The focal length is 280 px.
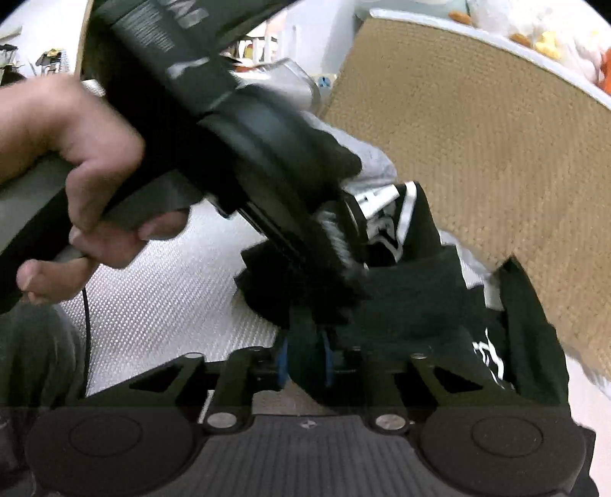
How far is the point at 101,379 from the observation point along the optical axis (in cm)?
14.7

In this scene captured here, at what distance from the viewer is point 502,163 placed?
0.338 m

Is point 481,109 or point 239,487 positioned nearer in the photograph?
point 239,487

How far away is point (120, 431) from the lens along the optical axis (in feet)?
0.130

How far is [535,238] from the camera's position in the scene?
0.320 m

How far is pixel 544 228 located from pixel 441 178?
0.621 feet

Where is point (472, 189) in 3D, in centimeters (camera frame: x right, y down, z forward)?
(25.9, -12.7, 38.0)

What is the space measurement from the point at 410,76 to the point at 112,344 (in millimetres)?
575

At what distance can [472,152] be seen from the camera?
0.369 m

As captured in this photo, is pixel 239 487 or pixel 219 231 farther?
pixel 219 231

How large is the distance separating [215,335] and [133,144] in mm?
166

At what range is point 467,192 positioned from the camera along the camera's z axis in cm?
38.7

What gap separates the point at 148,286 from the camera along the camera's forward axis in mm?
223

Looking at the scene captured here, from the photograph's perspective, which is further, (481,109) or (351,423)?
(481,109)

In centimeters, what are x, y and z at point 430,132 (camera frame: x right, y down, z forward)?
(20.6, -23.3, 40.9)

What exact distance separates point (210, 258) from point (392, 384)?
0.240 meters

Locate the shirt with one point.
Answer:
[412,291]

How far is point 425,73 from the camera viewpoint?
1.252ft
